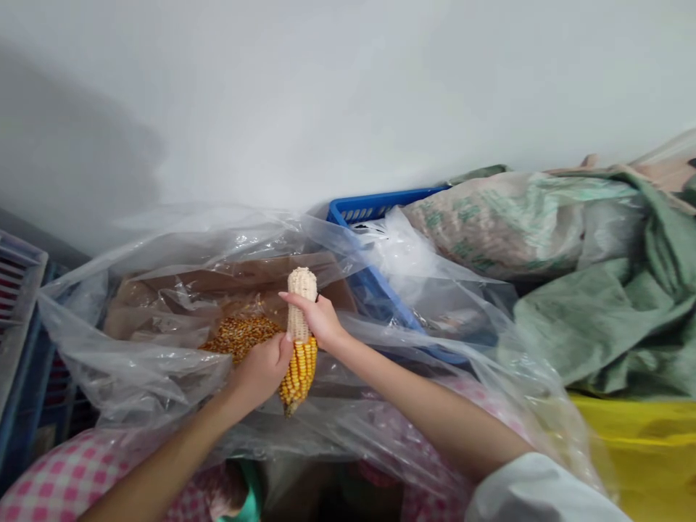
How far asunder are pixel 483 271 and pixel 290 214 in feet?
1.335

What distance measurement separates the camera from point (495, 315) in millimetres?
364

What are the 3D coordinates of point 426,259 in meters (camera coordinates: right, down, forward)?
(0.141, -0.005, 0.453)

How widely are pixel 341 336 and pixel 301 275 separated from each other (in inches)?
4.81

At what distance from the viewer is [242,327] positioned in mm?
600

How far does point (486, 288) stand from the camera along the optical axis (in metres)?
0.406

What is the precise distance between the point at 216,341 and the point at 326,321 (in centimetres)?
47.9

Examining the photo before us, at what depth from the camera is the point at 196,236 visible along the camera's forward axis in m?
0.456

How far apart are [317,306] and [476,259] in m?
0.329

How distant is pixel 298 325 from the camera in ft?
1.001

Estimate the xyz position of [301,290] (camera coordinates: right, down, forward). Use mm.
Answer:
(-68, 56, 322)

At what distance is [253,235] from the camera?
481mm

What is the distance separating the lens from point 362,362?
0.913ft

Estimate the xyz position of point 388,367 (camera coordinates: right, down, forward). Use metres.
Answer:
(0.044, 0.163, 0.274)

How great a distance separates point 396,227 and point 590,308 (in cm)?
31.5

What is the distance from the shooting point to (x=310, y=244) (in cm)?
49.3

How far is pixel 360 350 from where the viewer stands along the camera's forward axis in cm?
28.3
